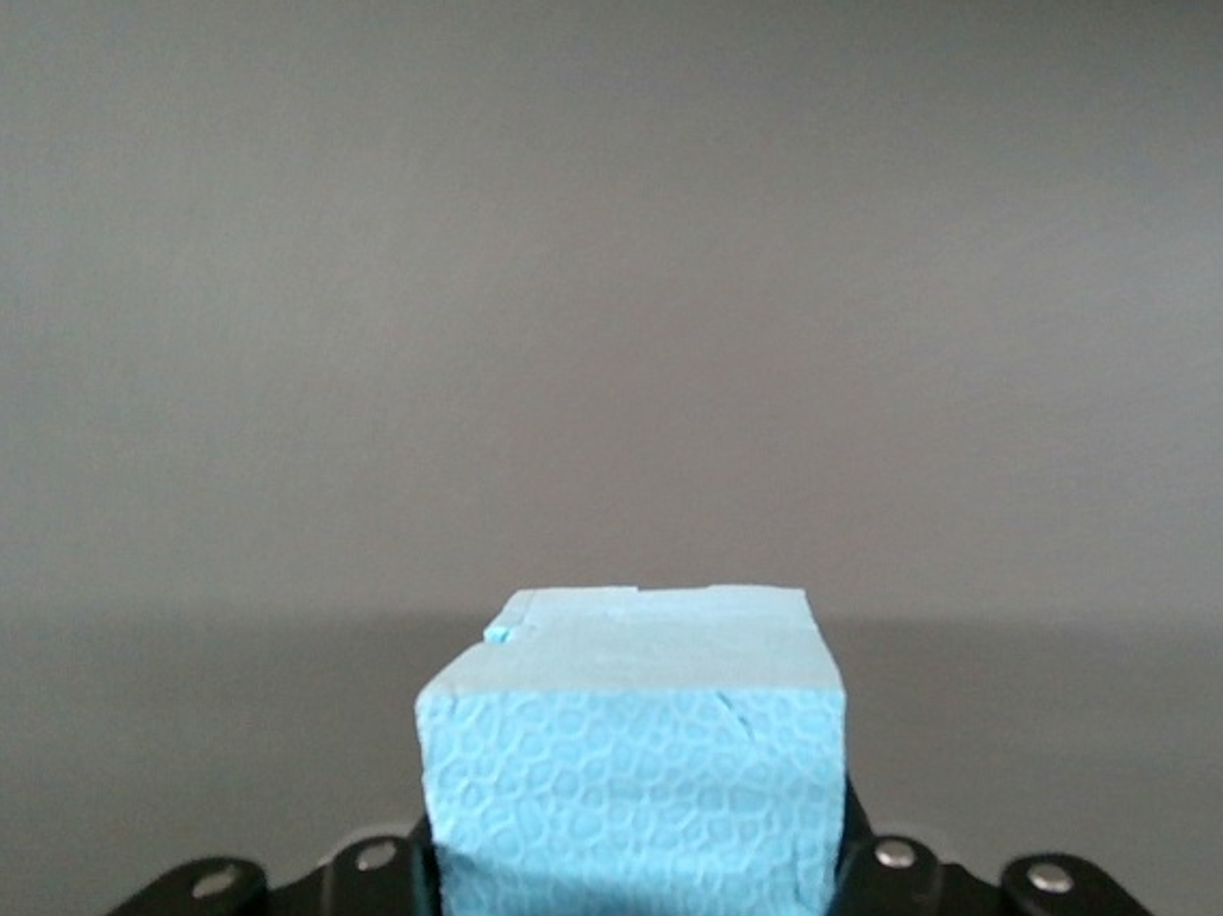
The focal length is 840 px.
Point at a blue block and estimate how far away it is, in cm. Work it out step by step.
Pixel: (632, 749)
Edges: (426, 797), (843, 797)
Apparent span = 843 − 426 = 417 px
Actual span ≈ 5.6 cm
Distance = focal length × actual span ÷ apparent span = 840 × 5.6 ÷ 417 = 11.3 cm
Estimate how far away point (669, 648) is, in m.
0.129
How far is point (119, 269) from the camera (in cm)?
28.6
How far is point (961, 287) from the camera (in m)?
0.289
